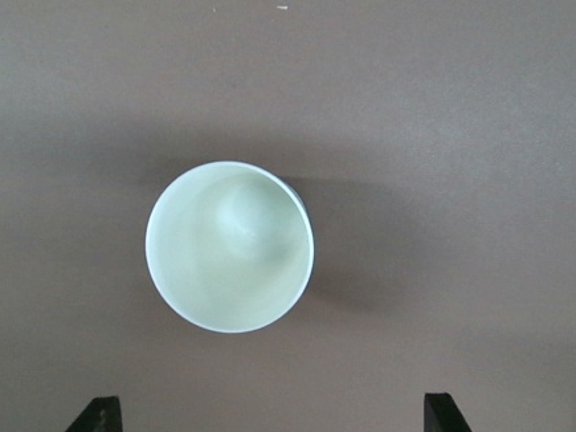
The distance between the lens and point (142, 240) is 31.5 cm.
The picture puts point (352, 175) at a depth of 29.4 cm.
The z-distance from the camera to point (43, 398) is 33.7 cm.
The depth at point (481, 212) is 28.6 cm.
